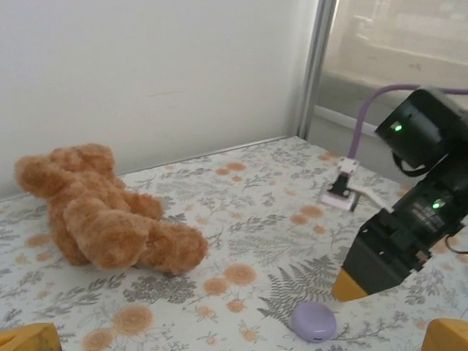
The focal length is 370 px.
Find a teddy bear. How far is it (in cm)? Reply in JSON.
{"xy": [107, 225], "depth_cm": 37.3}
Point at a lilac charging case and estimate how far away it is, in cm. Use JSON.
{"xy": [314, 322], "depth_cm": 40.1}
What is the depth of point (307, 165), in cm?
81.8
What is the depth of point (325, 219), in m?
0.627
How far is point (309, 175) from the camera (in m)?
0.774
